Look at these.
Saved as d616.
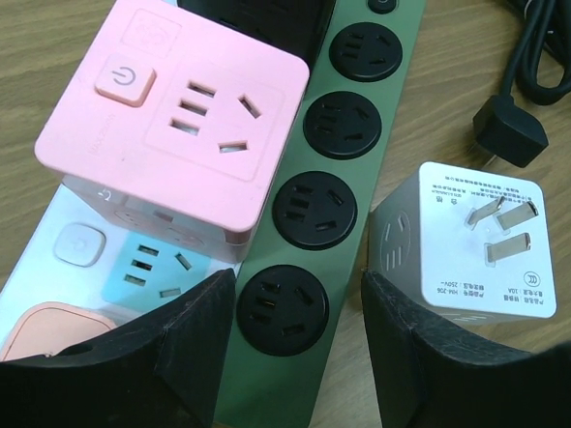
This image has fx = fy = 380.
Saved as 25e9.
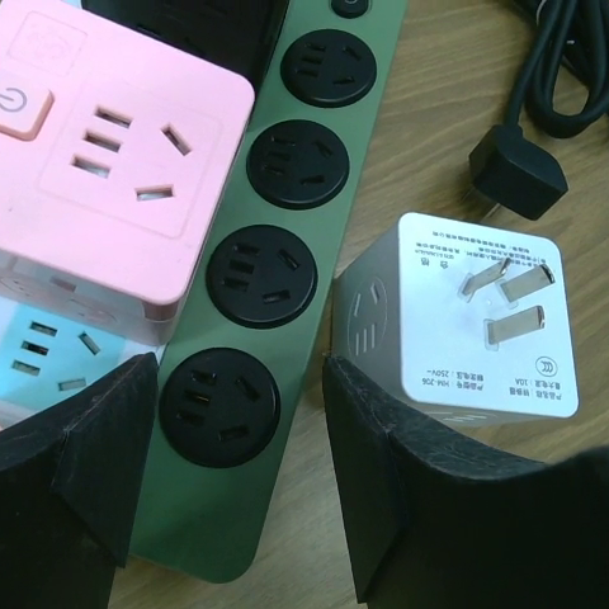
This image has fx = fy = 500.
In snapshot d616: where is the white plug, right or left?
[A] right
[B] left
[A]
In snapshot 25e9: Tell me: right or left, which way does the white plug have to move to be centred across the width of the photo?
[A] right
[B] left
[B]
